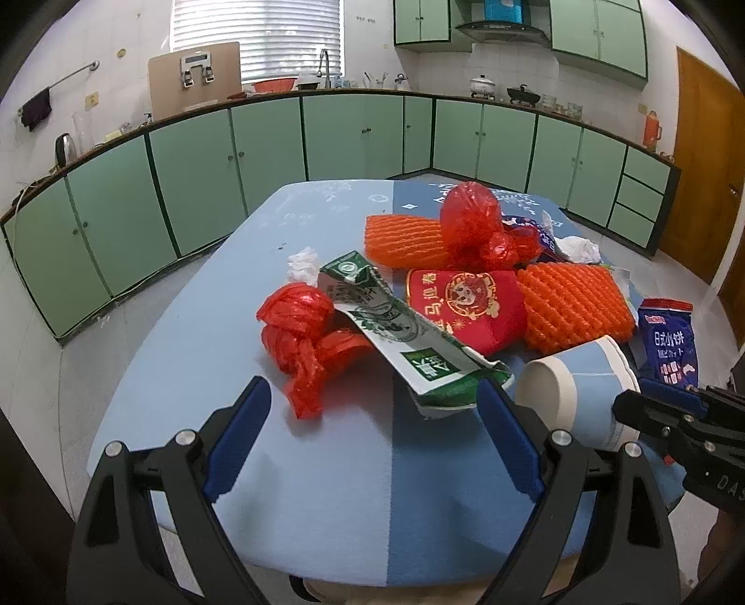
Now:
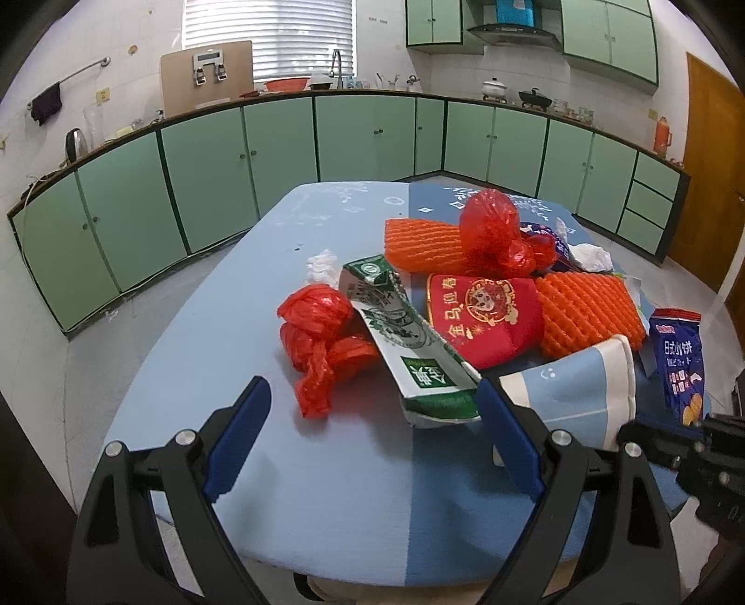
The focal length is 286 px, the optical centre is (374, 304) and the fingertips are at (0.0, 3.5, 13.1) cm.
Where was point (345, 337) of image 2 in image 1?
[331, 332]
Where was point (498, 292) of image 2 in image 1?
[479, 285]
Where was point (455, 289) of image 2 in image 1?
[435, 284]
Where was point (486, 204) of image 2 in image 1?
[466, 196]
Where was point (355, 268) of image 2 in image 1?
[332, 269]
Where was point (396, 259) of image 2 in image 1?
[377, 255]
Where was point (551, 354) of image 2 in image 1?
[537, 346]
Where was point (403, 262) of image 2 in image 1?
[384, 258]
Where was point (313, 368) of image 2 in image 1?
[303, 367]
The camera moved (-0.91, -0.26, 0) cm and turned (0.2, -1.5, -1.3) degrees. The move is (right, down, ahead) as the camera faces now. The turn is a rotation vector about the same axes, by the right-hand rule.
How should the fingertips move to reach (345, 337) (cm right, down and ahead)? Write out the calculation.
Same point in image 1: (331, 332)
Lens distortion: small
Without the rotation = (331, 332) rotated by (-0.2, 1.5, 1.3) degrees = (338, 332)
Disparity in x = 338 - 345 = -7 px, too small to triangulate
Estimated depth ≈ 17.2 cm
Right of the camera = (x - centre x) · depth / focal length = (345 - 374) · 17.2 / 286 = -1.7 cm
Down from the camera = (y - centre y) · depth / focal length = (337 - 304) · 17.2 / 286 = 2.0 cm
Offset = (right, down, depth) - fingertips = (-1.7, 2.0, 17.2) - (0.0, 3.5, 13.1) = (-1.7, -1.5, 4.1) cm
Between the fingers? no
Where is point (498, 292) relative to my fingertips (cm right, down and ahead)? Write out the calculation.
Same point in image 1: (479, 285)
Lens distortion: too large to triangulate
Estimated depth ≈ 19.4 cm
Right of the camera ≈ 9.0 cm
Down from the camera ≈ -0.9 cm
Offset = (right, down, depth) - fingertips = (9.0, -0.9, 19.4) - (0.0, 3.5, 13.1) = (9.0, -4.4, 6.3) cm
Between the fingers? no
